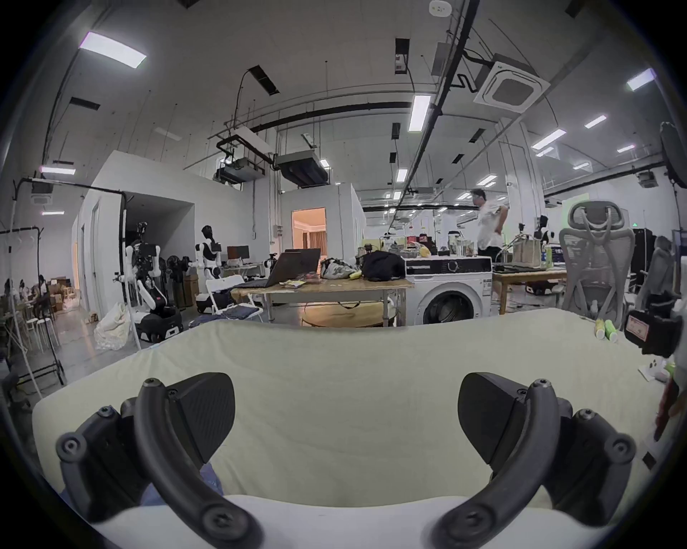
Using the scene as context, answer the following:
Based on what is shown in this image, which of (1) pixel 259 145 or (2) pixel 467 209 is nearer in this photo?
(1) pixel 259 145

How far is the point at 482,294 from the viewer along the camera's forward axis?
1.094 metres

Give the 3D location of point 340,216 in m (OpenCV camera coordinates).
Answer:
(-0.106, -1.784, 6.065)

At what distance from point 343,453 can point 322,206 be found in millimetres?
6338

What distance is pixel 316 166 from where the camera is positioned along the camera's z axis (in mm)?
4921

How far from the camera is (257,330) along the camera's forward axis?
0.857 m

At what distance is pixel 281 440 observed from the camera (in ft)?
0.893

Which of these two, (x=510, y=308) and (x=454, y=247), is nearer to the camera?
(x=454, y=247)

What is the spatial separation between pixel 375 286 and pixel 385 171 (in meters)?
7.694

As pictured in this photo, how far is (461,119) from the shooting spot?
14.976 ft

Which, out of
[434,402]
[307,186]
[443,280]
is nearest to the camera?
[434,402]

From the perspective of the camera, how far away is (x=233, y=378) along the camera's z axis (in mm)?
453

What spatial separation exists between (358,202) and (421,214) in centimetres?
249.2

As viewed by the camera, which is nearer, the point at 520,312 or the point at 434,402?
the point at 434,402

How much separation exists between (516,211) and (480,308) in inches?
239.66

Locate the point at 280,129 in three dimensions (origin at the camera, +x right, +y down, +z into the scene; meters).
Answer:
(-1.983, -4.571, 5.145)

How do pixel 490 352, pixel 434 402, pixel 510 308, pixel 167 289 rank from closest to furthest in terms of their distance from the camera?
pixel 434 402 < pixel 490 352 < pixel 510 308 < pixel 167 289

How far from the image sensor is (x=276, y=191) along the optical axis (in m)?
5.905

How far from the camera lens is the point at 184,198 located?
3408 mm

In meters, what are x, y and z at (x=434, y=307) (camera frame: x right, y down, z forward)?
(0.591, 0.213, 1.238)

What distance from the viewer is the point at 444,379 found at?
429 millimetres

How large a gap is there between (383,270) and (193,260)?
4612mm

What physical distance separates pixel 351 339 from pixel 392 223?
23.171 ft
